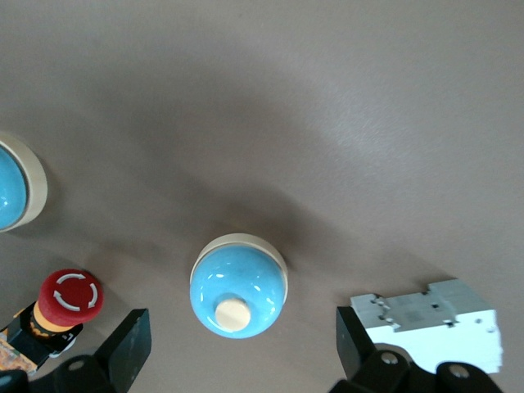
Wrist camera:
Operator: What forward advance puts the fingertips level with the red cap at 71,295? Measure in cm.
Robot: 3.4
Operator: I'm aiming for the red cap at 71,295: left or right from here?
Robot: left
